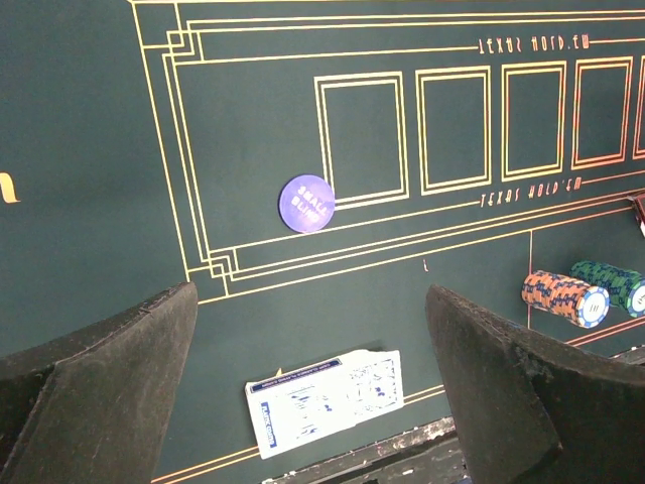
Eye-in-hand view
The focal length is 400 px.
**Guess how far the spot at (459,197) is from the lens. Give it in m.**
Around 0.376 meters.

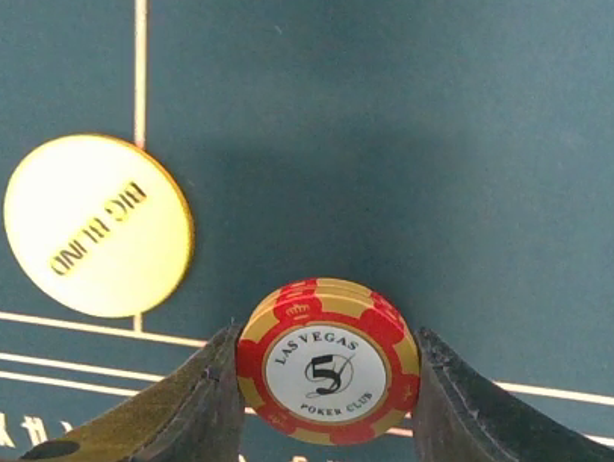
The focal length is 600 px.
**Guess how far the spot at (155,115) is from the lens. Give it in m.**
Around 0.147 meters.

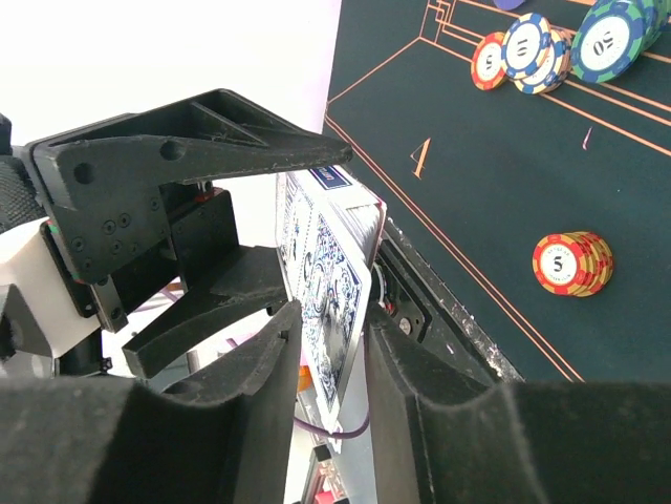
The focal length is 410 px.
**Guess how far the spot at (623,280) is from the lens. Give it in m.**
Around 0.250 meters.

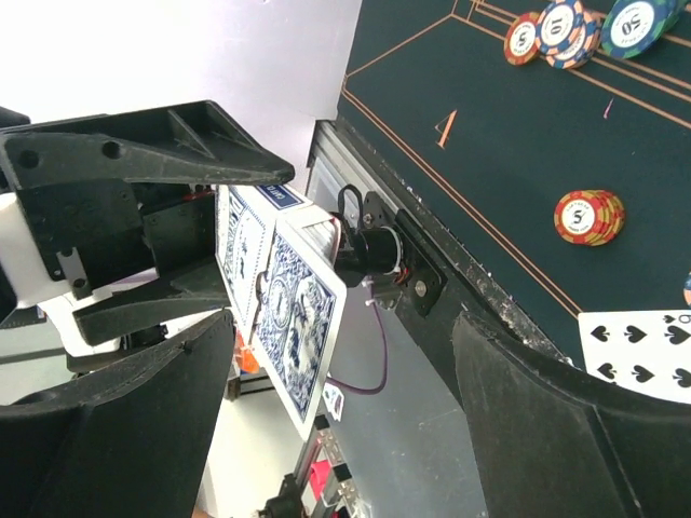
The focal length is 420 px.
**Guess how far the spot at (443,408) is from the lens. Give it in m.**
Around 0.524 meters.

